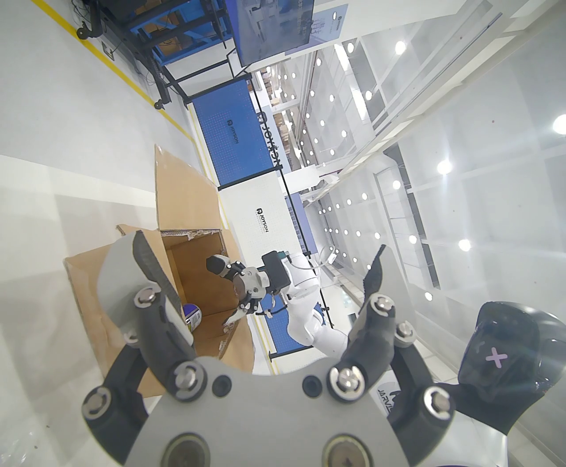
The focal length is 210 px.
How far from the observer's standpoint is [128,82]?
179.5cm

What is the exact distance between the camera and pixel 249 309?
436 mm

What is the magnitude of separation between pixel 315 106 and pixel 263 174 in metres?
4.641

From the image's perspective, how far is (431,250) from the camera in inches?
187.26

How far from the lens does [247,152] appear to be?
126.14 inches

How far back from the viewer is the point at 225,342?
413 mm

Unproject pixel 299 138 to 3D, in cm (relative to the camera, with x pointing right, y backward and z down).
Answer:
(94.6, -688.1, -322.5)

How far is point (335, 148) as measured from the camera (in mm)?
6561

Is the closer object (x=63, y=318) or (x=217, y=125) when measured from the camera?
(x=63, y=318)

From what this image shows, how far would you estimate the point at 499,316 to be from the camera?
1.419 feet

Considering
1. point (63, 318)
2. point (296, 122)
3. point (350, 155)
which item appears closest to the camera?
point (63, 318)

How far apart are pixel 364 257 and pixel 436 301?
2.550m

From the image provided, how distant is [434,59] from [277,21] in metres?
3.107

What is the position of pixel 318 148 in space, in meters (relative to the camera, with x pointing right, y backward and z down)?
(1.568, -6.881, -2.890)

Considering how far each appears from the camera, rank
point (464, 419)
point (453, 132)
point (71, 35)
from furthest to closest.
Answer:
1. point (453, 132)
2. point (71, 35)
3. point (464, 419)

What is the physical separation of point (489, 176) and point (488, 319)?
4.416m

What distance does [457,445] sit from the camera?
33.8 cm

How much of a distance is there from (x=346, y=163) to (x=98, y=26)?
231.61 inches

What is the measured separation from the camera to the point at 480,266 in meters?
3.797

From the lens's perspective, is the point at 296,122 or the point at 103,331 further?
the point at 296,122

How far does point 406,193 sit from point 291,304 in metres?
5.679

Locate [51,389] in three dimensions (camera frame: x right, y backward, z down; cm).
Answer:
(-26.9, -22.9, 18.6)

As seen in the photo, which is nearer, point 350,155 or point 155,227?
point 155,227
